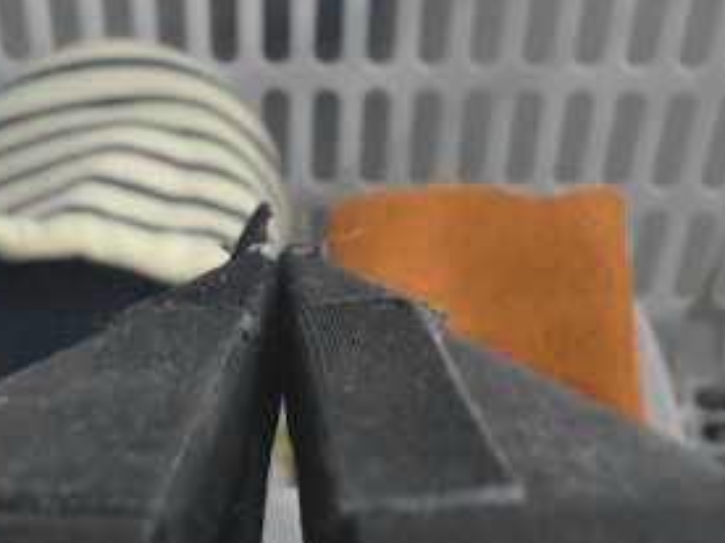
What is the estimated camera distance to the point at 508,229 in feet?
1.491

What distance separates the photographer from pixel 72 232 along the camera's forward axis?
1.316 feet

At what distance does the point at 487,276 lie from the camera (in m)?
0.439

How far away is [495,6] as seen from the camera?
20.14 inches

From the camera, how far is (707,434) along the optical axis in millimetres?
573

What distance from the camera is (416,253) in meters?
0.446

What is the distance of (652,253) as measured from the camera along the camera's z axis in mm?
581

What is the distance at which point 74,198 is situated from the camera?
16.24 inches
